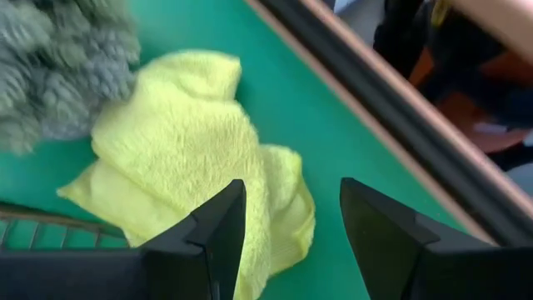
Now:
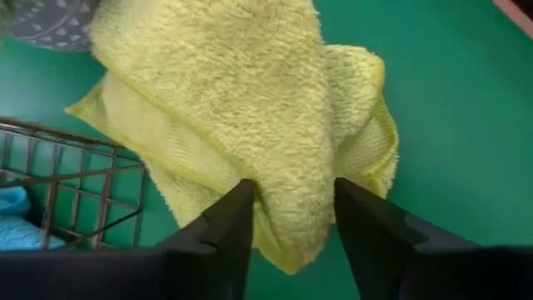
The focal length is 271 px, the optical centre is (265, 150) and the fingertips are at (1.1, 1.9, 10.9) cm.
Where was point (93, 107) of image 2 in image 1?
[81, 189]
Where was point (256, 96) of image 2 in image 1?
[218, 184]
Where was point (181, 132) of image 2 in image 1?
[161, 209]
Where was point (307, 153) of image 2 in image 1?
[255, 221]
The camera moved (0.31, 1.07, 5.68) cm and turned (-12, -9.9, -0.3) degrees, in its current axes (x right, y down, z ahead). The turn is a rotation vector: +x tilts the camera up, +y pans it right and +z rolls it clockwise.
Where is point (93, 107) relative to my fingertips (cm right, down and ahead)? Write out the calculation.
Same point in image 1: (81, 189)
Lens distortion: small
With the camera's turn undone = (81, 189) rotated by (12, 9.9, 0.3) degrees = (144, 130)
Shift in x = 144 − 93 = 51 px
Pixels from centre = 144 − 265 = -121 px
Depth = (focal length × move right − pixels from centre × move ahead) / shift = (271 × 0.31 − (-121) × 5.68) / 51 = (84.01 − (-687.28)) / 51 = 771.29 / 51 = 15.1 cm
Right of the camera = (x − centre x) × depth / focal length = (93 − 265) × 15.1 / 271 = -9.6 cm
Down from the camera = (y − centre y) × depth / focal length = (107 − 150) × 15.1 / 271 = -2.4 cm
Offset = (right, down, depth) − fingertips = (-9.6, -2.4, 15.1) − (1.1, 1.9, 10.9) = (-10.7, -4.3, 4.2) cm
Between the fingers? no
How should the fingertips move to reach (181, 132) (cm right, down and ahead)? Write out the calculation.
Same point in image 1: (161, 209)
Lens distortion: small
With the camera's turn undone = (161, 209) rotated by (12, 9.9, 0.3) degrees = (214, 149)
Shift in x = 214 − 181 = 33 px
Pixels from centre = 214 − 265 = -51 px
Depth = (focal length × move right − pixels from centre × move ahead) / shift = (271 × 0.31 − (-51) × 5.68) / 33 = (84.01 − (-289.68)) / 33 = 373.69 / 33 = 11.3 cm
Right of the camera = (x − centre x) × depth / focal length = (181 − 265) × 11.3 / 271 = -3.5 cm
Down from the camera = (y − centre y) × depth / focal length = (132 − 150) × 11.3 / 271 = -0.8 cm
Offset = (right, down, depth) − fingertips = (-3.5, -0.8, 11.3) − (1.1, 1.9, 10.9) = (-4.6, -2.7, 0.4) cm
Between the fingers? no
